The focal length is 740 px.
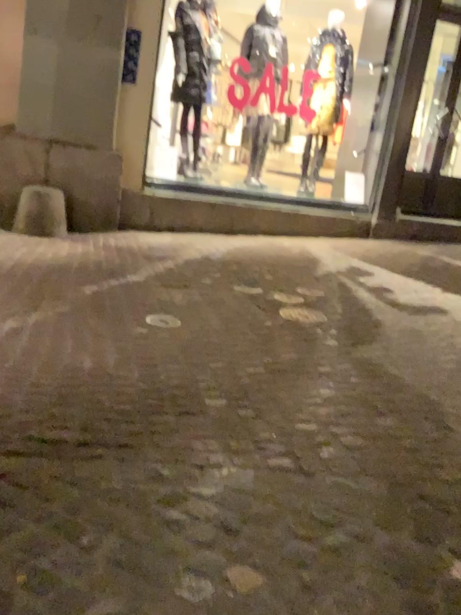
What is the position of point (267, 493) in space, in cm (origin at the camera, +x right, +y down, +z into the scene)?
(11, 57, 225)

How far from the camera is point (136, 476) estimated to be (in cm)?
226

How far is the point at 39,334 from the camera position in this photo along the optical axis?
3.66 meters

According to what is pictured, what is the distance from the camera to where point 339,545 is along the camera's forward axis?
2010 millimetres

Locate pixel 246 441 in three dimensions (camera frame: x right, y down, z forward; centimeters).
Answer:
(6, 48, 262)

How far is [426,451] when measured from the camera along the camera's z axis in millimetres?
2688

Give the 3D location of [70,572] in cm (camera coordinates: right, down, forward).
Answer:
(-39, 64, 177)

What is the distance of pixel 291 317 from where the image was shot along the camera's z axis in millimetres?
4492

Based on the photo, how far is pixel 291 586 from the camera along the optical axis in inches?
71.6

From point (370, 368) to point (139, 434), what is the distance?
147 centimetres

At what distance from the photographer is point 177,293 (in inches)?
191

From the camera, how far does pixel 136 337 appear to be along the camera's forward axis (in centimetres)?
376

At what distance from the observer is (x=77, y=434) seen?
8.23 feet
